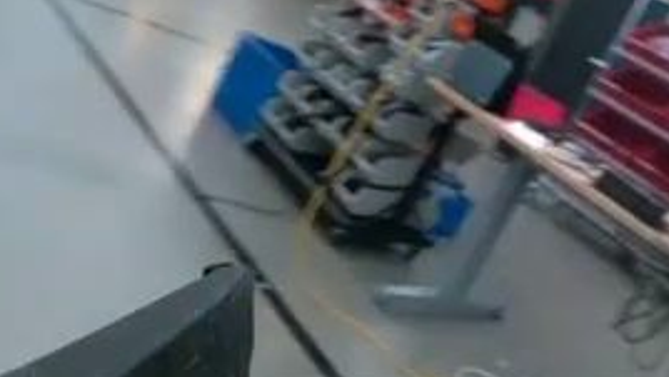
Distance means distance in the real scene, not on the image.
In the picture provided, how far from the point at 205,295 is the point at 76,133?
317.5 centimetres

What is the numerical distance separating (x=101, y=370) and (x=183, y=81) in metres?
4.371

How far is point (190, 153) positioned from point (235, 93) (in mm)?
659

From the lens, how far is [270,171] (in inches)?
146.59

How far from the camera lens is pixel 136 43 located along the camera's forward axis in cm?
455.7

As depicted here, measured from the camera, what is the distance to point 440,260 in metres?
3.589

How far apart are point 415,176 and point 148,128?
1.127 metres

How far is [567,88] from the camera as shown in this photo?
5583mm

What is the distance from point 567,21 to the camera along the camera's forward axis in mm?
5611

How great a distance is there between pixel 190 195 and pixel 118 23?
1997 millimetres

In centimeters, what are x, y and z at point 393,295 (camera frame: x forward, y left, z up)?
(297.7, -22.4, -39.1)

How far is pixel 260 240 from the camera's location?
9.866ft

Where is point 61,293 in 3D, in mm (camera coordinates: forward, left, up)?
(2171, 665, -260)

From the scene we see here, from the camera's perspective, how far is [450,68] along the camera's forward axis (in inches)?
115.29

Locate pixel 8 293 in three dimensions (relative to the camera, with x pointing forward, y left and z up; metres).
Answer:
(2.082, 0.754, -0.246)

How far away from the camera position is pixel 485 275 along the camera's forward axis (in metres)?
3.743

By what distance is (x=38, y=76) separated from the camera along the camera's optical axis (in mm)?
3491

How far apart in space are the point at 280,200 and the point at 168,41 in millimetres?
1829
